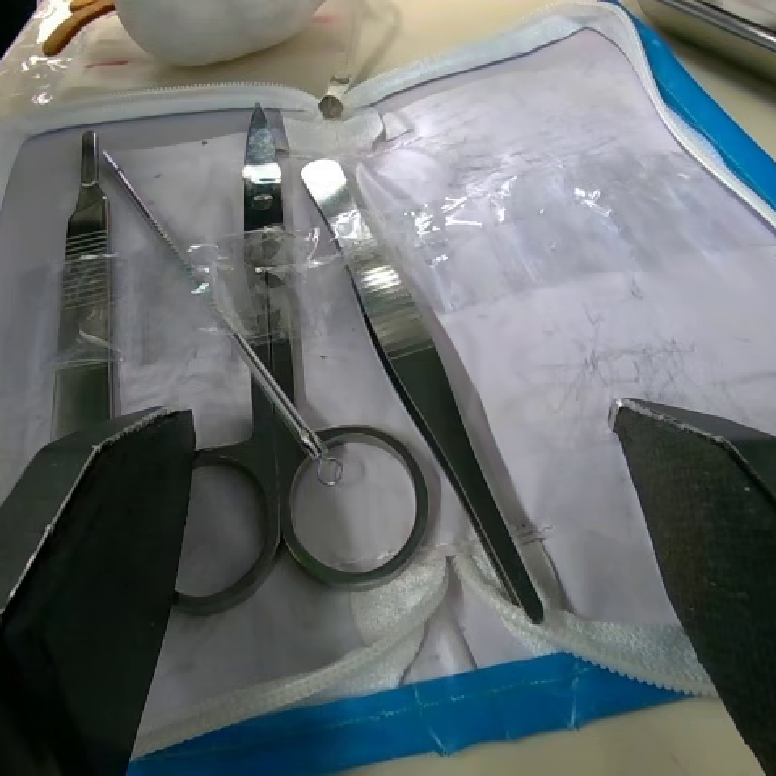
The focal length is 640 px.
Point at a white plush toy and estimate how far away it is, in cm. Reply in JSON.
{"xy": [215, 25], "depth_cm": 18.7}
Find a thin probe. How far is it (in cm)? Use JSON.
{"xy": [265, 377], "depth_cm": 12.0}
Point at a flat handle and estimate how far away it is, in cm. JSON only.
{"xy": [84, 324], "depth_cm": 13.3}
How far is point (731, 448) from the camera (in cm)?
7.0
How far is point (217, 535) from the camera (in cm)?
10.3
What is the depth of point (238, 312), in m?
0.134
